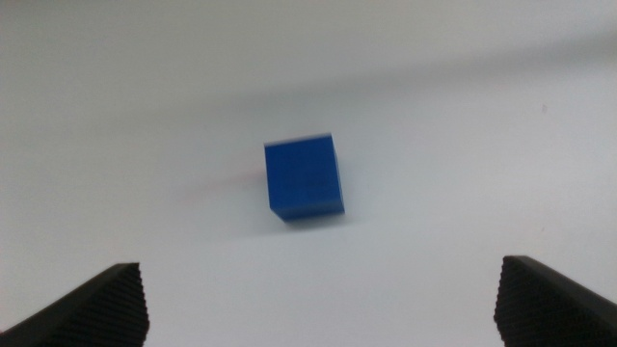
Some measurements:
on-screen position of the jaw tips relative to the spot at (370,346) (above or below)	above
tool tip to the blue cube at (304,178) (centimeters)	19.1
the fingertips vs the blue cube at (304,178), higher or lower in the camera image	lower
